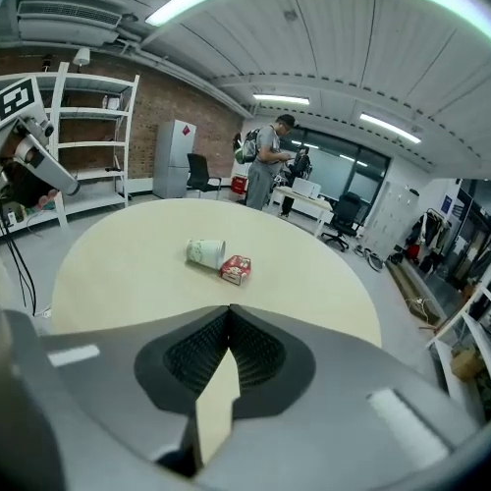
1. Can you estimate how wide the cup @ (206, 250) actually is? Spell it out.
sixty-four millimetres
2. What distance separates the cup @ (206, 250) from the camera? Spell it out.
three hundred forty-six millimetres
